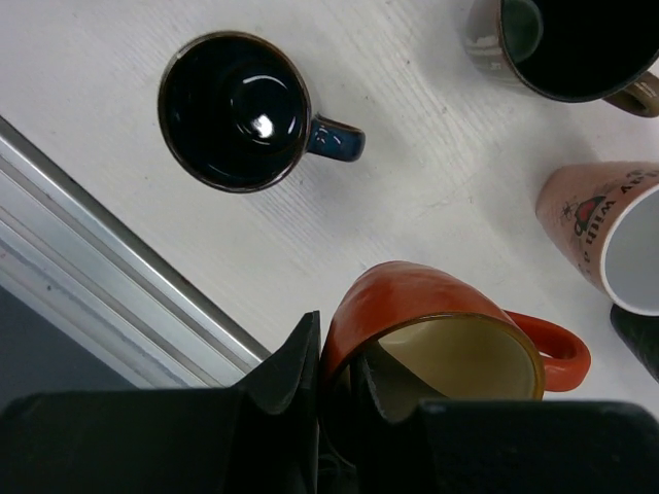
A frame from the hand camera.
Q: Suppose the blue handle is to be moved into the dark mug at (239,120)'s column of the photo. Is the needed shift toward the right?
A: No
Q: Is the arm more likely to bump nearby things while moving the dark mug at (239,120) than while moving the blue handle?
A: Yes
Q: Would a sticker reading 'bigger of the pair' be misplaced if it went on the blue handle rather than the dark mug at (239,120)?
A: Yes
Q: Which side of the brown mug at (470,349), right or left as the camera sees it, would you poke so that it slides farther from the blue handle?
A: Left
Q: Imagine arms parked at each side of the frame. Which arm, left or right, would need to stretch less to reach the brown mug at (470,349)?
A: Right
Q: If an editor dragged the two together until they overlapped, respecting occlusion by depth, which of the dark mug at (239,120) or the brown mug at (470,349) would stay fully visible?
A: The brown mug
